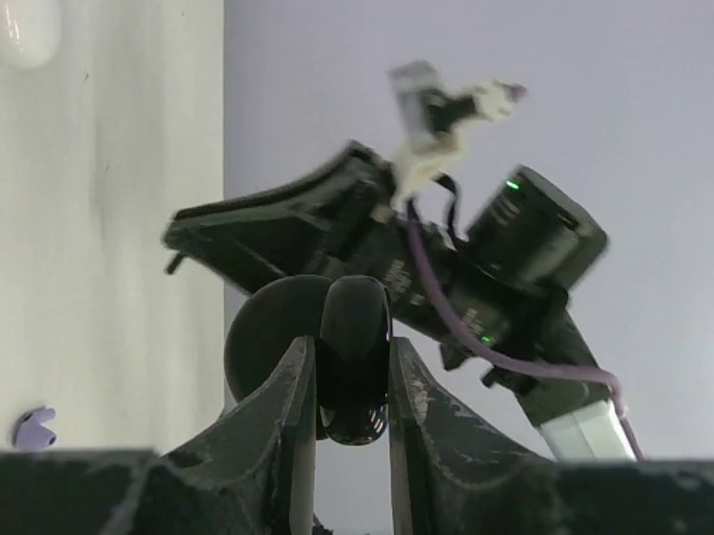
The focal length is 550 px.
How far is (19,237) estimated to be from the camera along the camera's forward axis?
0.835ft

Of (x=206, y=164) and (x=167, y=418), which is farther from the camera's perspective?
(x=206, y=164)

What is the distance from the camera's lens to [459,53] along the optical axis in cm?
76.1

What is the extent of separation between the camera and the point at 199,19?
0.568 m

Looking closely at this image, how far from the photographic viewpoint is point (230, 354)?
171mm

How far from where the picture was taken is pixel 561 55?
0.766m

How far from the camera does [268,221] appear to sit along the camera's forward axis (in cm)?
30.8

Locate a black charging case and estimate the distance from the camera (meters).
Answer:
(356, 316), 0.145 meters

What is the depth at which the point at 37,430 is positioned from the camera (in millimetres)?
258

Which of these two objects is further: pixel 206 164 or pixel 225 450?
pixel 206 164

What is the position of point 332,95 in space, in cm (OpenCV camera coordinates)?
(-3.4, -23.7, 76.4)

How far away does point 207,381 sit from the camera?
65.7 cm

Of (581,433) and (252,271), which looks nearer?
(252,271)

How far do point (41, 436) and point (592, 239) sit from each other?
303 mm

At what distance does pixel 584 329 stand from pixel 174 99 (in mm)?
644

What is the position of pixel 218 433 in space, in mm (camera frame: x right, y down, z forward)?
(-21, 25, 84)

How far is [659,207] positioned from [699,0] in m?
0.289

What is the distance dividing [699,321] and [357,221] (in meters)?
0.744
